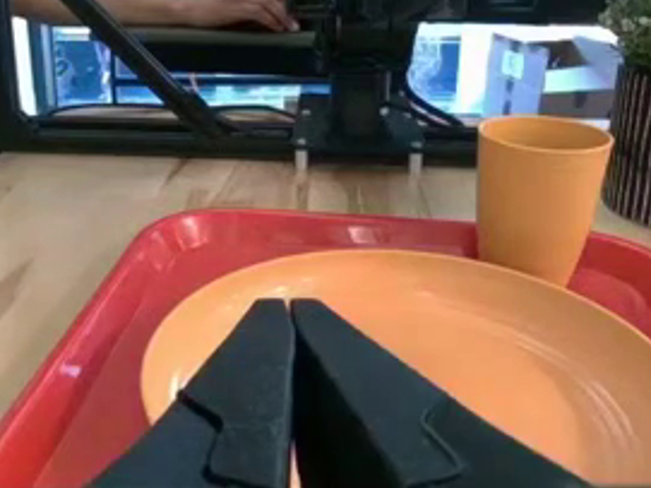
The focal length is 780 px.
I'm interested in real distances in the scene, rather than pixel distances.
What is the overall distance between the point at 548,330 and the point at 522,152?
0.107 metres

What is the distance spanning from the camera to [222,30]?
41.22 inches

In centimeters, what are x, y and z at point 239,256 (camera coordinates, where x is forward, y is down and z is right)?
(54.7, 0.8, -6.2)

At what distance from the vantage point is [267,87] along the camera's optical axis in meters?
1.068

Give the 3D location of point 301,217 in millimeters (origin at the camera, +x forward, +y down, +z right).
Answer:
(575, -20, -19)

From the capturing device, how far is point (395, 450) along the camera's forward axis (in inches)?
2.65

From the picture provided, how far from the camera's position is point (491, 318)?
18.05 inches

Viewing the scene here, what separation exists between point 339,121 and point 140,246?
308mm

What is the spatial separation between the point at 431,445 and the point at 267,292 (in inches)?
15.29

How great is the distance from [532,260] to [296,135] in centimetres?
30.7

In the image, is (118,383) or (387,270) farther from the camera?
(387,270)

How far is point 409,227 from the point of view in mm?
568

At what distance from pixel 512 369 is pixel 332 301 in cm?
10.5

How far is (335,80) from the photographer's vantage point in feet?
2.446

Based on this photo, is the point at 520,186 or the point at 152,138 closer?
the point at 520,186

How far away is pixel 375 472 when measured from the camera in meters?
0.069

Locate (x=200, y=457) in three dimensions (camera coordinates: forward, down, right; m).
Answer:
(0.063, 0.017, -0.010)

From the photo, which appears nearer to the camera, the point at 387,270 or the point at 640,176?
the point at 387,270

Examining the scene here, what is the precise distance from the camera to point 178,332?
395 millimetres

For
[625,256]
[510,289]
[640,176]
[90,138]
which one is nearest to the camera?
[510,289]

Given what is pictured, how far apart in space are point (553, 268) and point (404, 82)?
0.314 m

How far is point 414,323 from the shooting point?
0.460m

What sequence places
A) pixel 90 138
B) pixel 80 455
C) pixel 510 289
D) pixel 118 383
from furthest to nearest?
pixel 90 138
pixel 510 289
pixel 118 383
pixel 80 455
